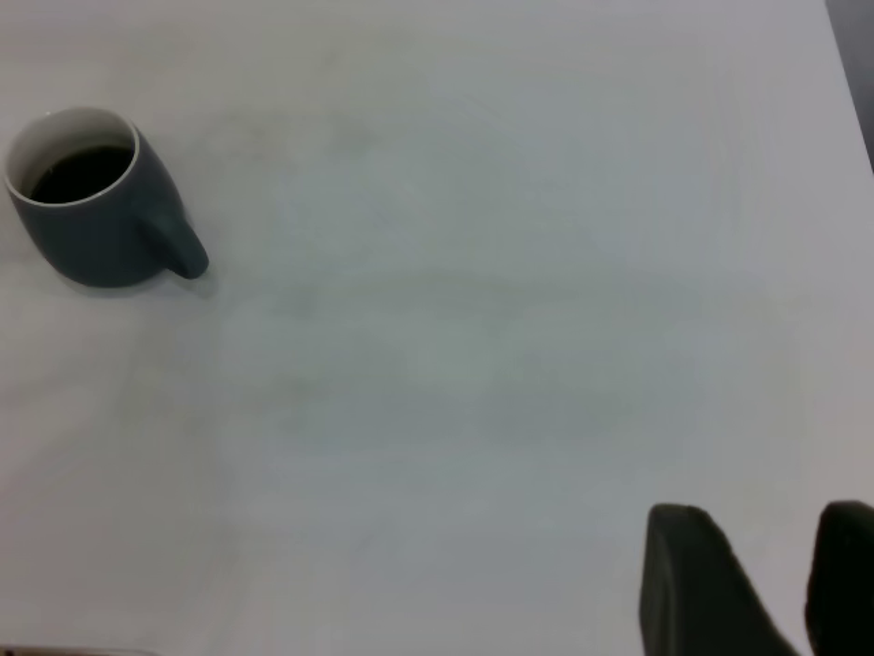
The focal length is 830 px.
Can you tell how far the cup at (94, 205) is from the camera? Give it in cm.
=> Roughly 48.7 cm
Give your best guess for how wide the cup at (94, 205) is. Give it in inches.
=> Roughly 3.6 in
